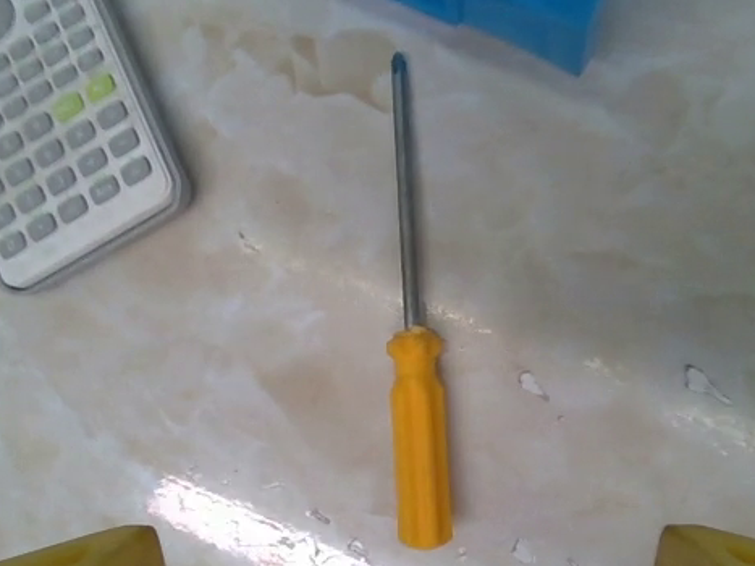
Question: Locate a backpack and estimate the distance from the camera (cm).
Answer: No backpack in this image.

Question: Give the pixel coordinates of the screwdriver.
Answer: column 417, row 392

